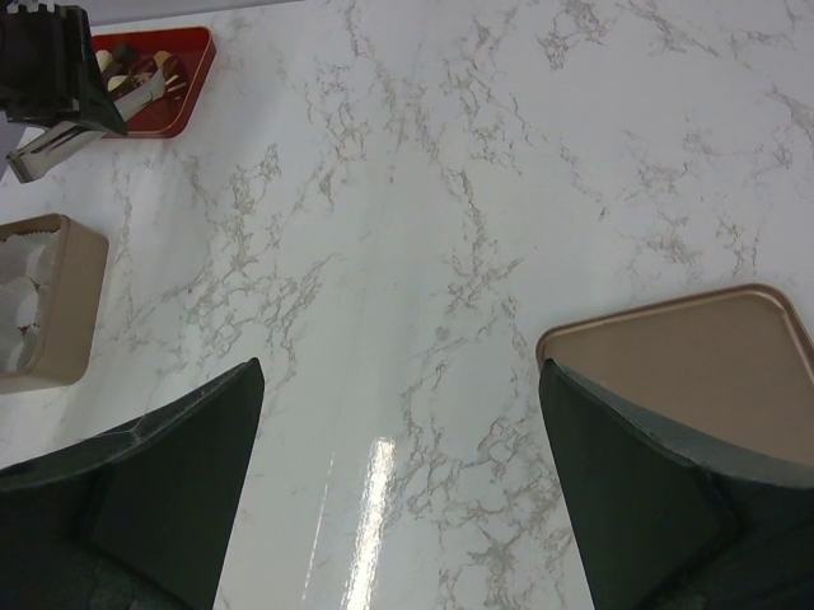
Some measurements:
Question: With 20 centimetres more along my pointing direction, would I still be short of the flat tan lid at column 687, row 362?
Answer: No

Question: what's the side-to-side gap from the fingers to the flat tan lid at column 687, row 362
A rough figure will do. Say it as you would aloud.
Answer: Right by twenty-two centimetres

